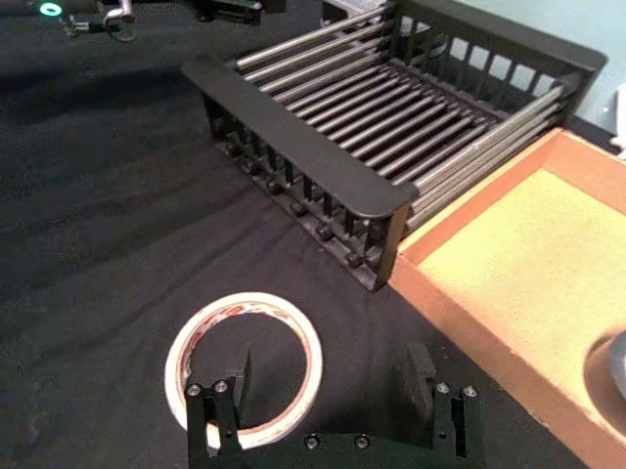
In terms of distance to the camera, between the surface at 390,416 and the white tape at 245,304 the larger belongs to the white tape at 245,304.
From the viewpoint of this photo, the brown box at 528,254 is 284 mm away.
Relative to the camera, the surface at 102,18 sits at a depth of 321 mm.
The camera sees the surface at 143,127 at a depth of 396 mm.
Comparing how far the surface at 276,134 and the surface at 14,230 are from the camera, the nearer is the surface at 276,134.
